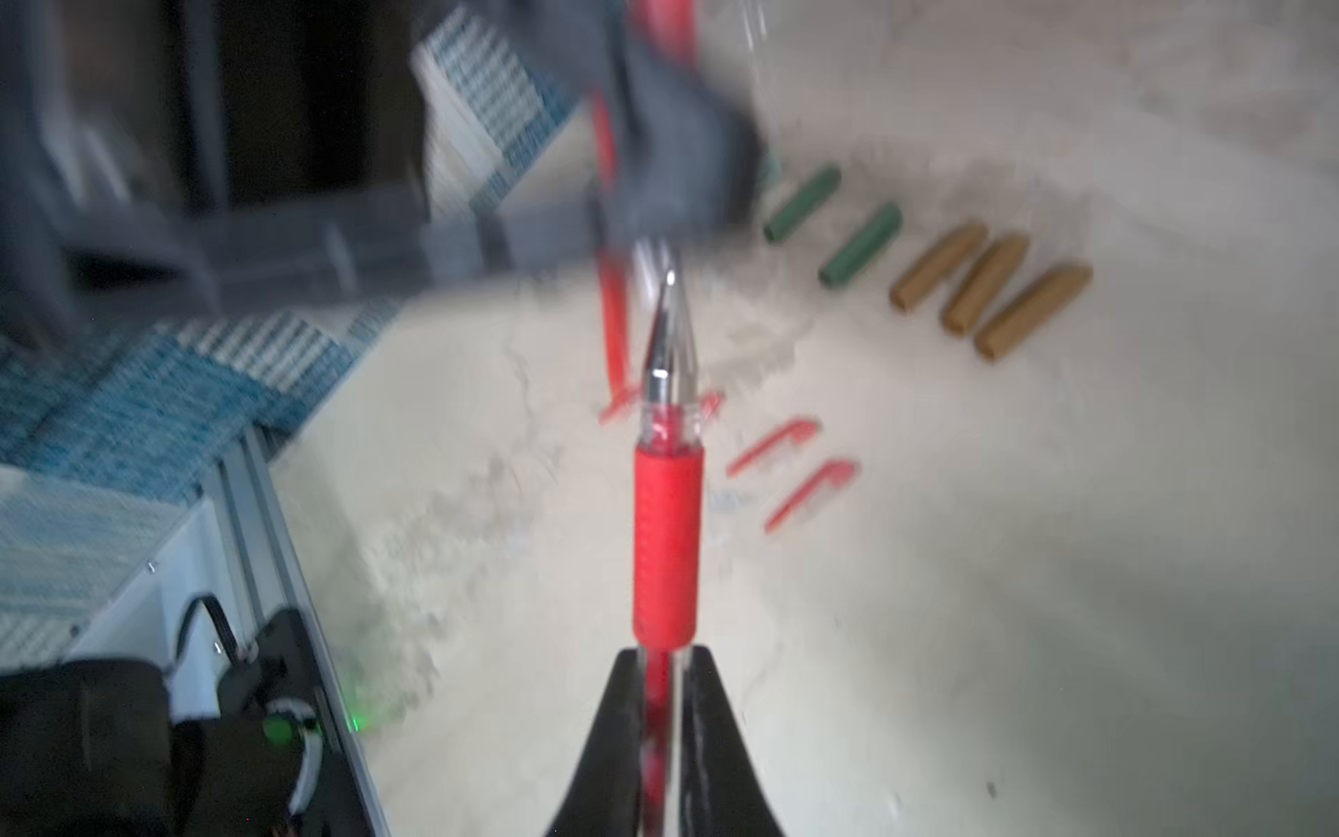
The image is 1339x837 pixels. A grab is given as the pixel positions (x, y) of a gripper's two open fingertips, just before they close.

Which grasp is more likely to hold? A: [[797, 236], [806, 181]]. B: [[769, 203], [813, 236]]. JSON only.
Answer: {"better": "B", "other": "slips"}

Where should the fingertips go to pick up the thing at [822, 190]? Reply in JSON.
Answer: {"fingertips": [[784, 197], [819, 223]]}

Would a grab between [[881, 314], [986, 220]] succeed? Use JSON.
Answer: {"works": true}

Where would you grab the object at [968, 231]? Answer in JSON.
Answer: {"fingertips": [[881, 312], [997, 226]]}

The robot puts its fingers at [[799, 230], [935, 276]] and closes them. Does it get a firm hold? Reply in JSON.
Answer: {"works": false, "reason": "slips"}

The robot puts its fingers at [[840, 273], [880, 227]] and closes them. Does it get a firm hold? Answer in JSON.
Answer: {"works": false, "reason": "too_narrow"}

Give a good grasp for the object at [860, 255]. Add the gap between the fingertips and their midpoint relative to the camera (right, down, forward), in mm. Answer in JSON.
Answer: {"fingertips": [[838, 239], [889, 265]], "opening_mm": 36, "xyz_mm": [118, -88, 278]}

